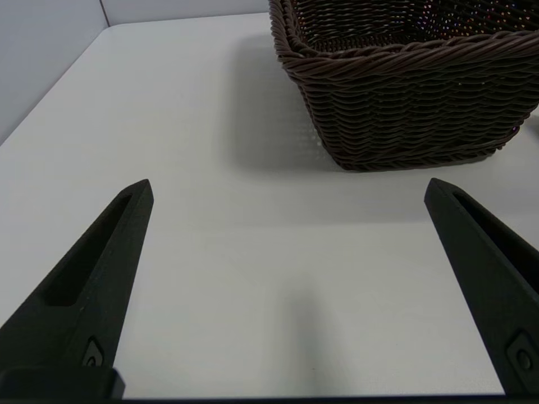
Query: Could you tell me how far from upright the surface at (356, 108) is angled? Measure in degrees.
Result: 23 deg.
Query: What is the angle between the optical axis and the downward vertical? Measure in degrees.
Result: 47 deg.
